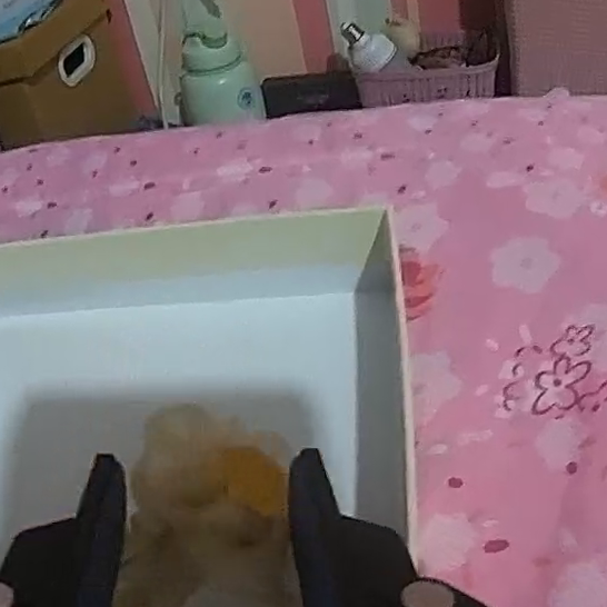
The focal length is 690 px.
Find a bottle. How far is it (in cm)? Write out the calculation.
Location: (221, 90)
Edge pixels: (180, 78), (257, 78)
Size in pixels = 257 - 180 = 77 px
True size ≈ 10.8 cm
Distance = focal length · true size / size in pixels = 690 · 10.8 / 77 = 96.8 cm
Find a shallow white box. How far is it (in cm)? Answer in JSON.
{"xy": [36, 360], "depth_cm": 24.1}
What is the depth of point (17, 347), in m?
0.25
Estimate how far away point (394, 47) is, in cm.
82.8
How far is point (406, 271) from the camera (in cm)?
22.8
